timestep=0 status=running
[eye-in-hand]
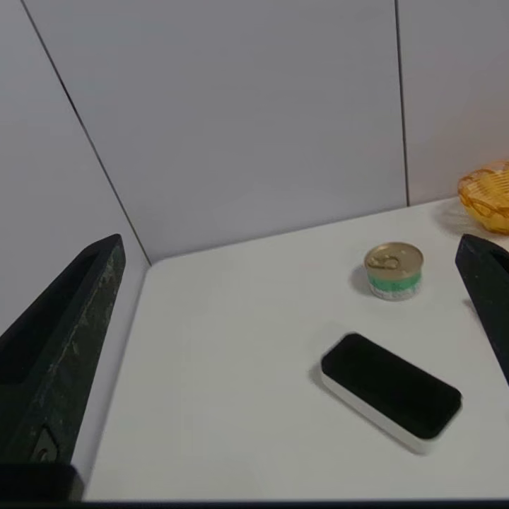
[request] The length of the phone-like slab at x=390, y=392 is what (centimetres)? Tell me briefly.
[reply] Roughly 12.2 centimeters.
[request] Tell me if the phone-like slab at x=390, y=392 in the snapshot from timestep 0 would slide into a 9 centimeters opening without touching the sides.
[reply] Yes.
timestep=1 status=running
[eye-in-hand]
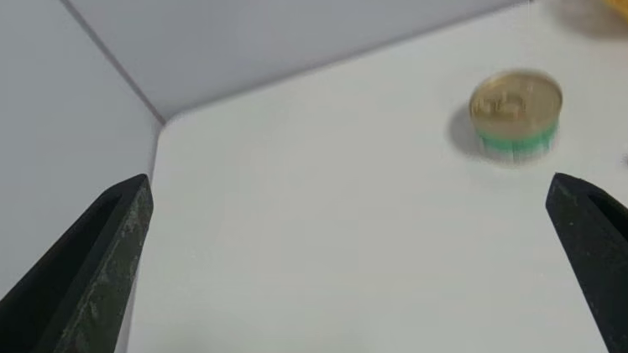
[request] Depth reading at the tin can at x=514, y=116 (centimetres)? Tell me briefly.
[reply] About 39.8 centimeters.
